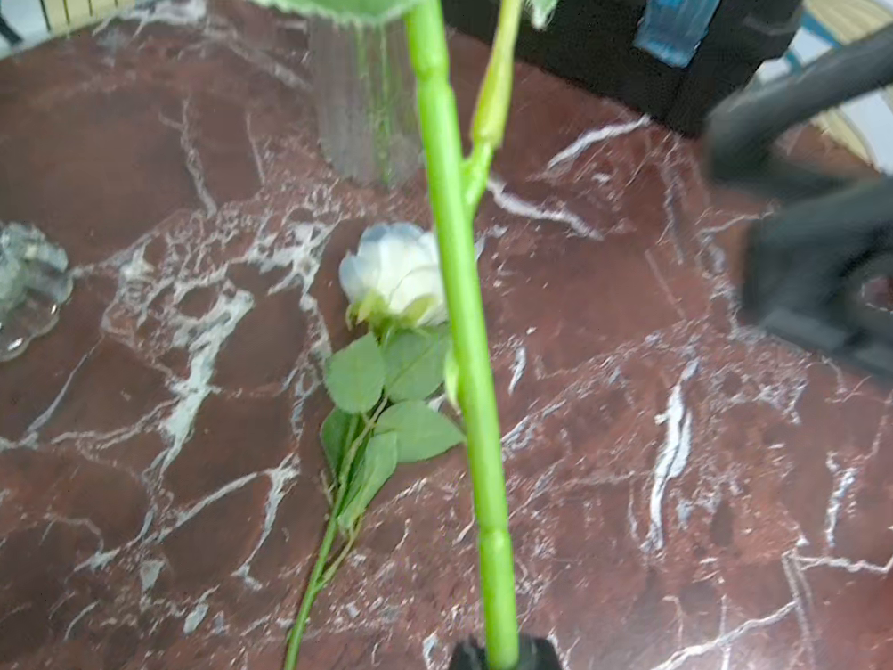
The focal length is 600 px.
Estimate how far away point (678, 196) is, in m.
0.497
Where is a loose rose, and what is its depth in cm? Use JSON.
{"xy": [396, 272], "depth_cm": 34.4}
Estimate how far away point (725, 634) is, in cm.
33.7
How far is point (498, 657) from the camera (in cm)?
8.5
